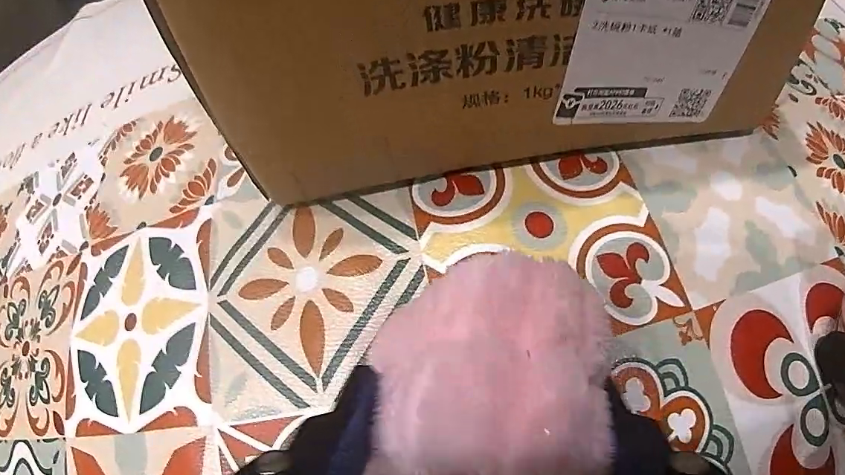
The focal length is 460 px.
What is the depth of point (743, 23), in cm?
12.6
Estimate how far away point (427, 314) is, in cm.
11.1
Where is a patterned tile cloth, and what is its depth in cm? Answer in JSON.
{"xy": [127, 317], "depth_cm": 15.5}
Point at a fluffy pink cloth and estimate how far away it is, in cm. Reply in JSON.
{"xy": [491, 367], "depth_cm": 9.6}
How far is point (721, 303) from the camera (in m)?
0.155
